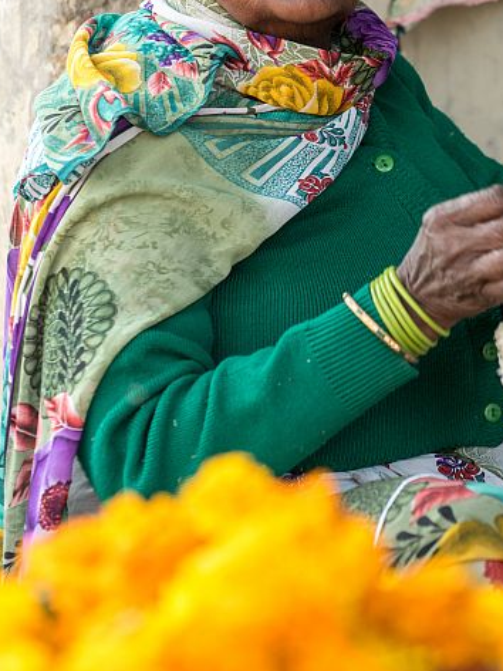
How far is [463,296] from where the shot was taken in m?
1.94

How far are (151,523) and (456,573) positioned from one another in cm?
25

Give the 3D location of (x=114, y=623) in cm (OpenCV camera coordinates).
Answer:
(-9, 20, 107)

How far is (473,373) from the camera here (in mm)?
2367

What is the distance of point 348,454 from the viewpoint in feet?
7.26

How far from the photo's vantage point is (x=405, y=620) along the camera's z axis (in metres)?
1.11

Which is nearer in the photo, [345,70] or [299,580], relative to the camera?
[299,580]

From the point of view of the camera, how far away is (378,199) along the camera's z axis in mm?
2415

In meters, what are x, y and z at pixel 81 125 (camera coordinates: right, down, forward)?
(-0.26, -0.32, 2.29)

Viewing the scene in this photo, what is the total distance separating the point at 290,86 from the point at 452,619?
1.40 meters

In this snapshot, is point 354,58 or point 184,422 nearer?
point 184,422

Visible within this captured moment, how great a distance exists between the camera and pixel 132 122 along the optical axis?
2306mm

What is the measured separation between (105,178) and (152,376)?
0.35 metres

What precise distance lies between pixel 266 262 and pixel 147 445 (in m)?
0.39

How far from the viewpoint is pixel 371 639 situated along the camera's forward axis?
107 centimetres

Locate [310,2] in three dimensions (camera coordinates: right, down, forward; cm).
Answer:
(9, -53, 238)

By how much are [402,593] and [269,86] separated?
4.56ft

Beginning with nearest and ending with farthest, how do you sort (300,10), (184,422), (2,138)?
(184,422) < (300,10) < (2,138)

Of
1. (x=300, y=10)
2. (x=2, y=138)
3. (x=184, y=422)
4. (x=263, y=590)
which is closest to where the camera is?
(x=263, y=590)

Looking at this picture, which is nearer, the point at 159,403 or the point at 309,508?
the point at 309,508

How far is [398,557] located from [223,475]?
2.30 ft

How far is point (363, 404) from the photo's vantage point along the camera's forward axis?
1990mm

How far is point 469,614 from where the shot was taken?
3.83ft
